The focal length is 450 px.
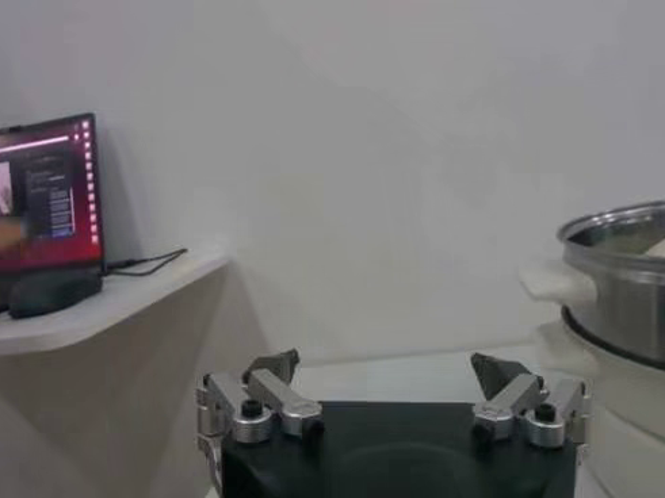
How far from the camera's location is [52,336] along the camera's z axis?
42.2 centimetres

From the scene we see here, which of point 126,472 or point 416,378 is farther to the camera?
point 126,472

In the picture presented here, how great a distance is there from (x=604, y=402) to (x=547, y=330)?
76mm

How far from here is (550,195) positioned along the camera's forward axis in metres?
0.623

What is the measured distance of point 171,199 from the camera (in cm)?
75.6

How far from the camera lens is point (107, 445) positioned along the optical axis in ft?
2.854

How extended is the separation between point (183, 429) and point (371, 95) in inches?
26.25

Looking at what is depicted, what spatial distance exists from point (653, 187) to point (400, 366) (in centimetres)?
44.6

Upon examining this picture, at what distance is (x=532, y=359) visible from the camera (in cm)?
60.6

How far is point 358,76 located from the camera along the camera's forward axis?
658mm

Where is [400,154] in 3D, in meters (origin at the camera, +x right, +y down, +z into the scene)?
(0.103, -0.141, 0.663)

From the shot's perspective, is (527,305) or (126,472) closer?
(527,305)

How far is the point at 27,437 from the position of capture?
0.907 meters

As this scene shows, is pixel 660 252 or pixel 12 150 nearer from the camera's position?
pixel 660 252

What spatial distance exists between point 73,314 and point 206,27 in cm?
46.7

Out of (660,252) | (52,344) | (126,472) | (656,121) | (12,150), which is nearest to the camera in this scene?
(660,252)

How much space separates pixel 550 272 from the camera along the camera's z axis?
343 millimetres

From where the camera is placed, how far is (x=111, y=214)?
785 mm

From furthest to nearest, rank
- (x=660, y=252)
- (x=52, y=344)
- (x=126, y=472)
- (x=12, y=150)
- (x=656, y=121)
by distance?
(x=126, y=472), (x=12, y=150), (x=656, y=121), (x=52, y=344), (x=660, y=252)

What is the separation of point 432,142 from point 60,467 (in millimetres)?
928

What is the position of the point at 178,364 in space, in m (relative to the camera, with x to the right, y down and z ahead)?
(-0.269, 0.203, 0.805)

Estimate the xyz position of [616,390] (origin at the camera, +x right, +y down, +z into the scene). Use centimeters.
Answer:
(20.4, 10.1, 30.0)

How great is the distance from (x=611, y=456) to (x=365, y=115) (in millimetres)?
523
